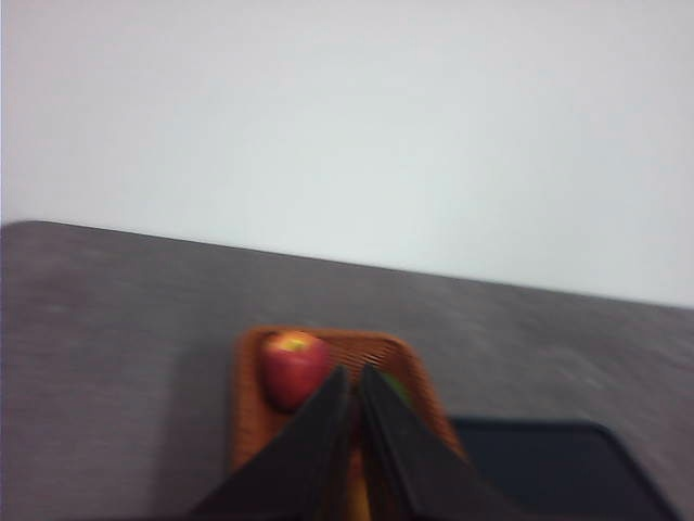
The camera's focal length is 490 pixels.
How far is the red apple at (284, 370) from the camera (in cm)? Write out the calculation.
Physical size ~ 7.2 cm
Edges: (264, 392), (316, 337)
Size in pixels = sqrt((316 - 264)**2 + (392 - 337)**2) = 76 px
Distance = focal length * physical size / size in pixels = 490 * 7.2 / 76 = 46.4 cm
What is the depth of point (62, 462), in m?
0.395
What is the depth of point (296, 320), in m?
0.653
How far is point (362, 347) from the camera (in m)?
0.550
